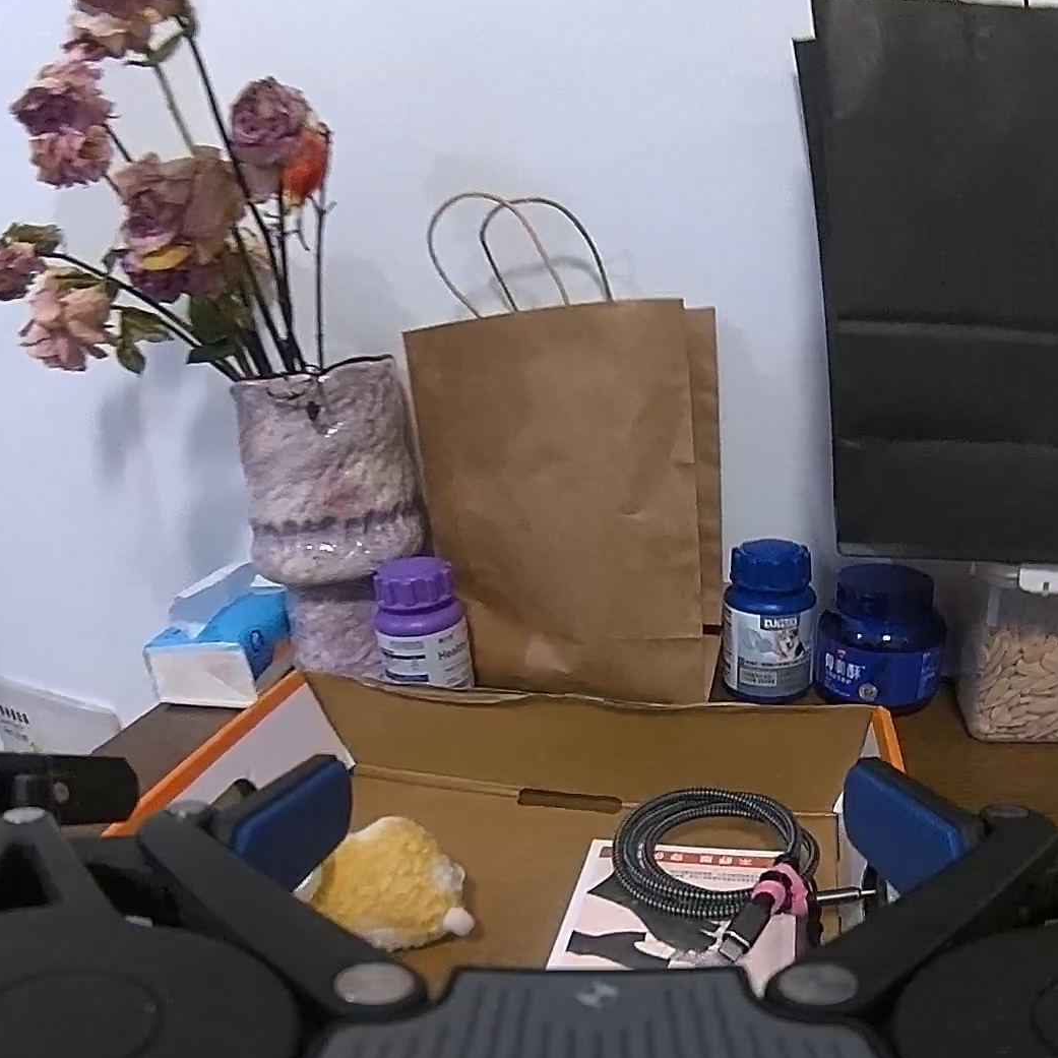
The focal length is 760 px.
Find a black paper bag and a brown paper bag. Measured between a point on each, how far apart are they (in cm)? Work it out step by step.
Black paper bag: pixel (1035, 238), depth ≈ 31.6 cm
Brown paper bag: pixel (566, 426), depth ≈ 46.0 cm
Difference across the image ≈ 26.1 cm
Depth difference = 46.0 - 31.6 = 14.4 cm
Distance = √(difference across the image² + depth difference²) = √(26.1² + 14.4²) = 29.8 cm
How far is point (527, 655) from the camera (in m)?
0.517
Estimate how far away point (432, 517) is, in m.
0.537
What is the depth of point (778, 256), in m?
0.456
